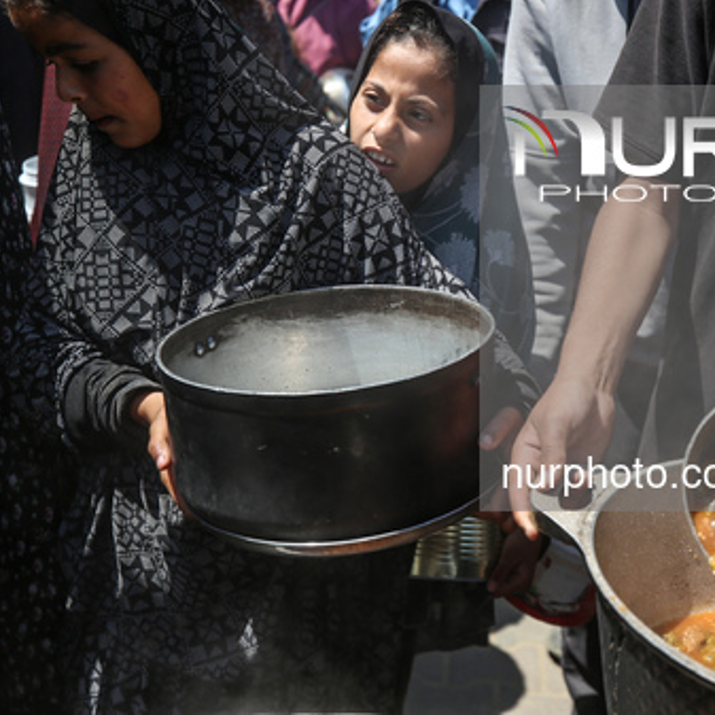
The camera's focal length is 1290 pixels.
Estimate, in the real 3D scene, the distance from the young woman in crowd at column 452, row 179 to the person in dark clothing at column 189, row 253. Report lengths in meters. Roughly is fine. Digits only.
0.39
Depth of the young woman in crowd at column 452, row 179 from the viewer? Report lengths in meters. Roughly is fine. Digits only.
1.46
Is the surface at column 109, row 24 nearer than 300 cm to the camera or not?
yes
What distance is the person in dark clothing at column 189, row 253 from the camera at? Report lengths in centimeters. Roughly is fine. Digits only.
117
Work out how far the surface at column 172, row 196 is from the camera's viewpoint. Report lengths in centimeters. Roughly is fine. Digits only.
118
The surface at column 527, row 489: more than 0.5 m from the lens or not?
yes
